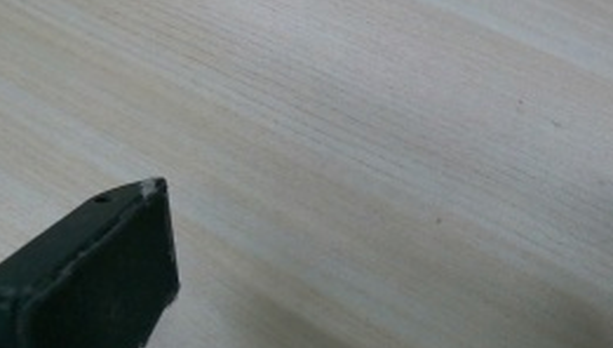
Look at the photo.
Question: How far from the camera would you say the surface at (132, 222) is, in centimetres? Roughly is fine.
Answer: 8

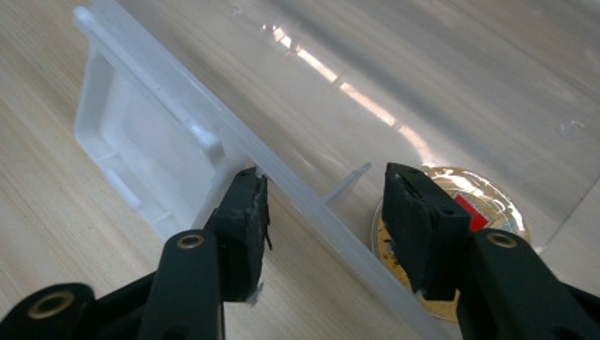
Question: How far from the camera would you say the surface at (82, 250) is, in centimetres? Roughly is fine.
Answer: 17

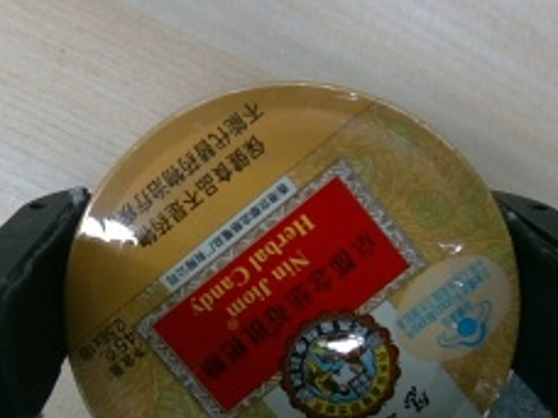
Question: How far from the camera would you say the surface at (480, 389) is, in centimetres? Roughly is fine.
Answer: 7

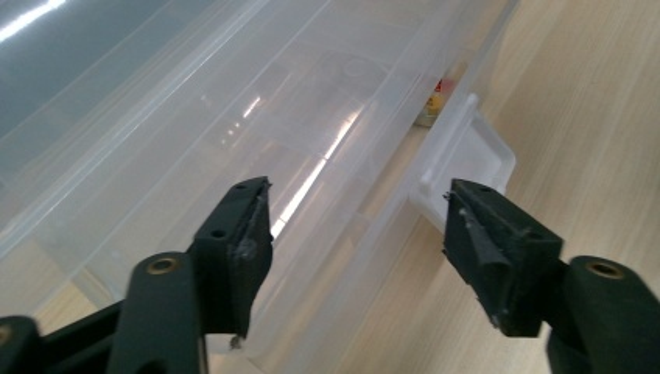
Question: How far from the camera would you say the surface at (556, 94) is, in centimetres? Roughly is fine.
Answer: 30

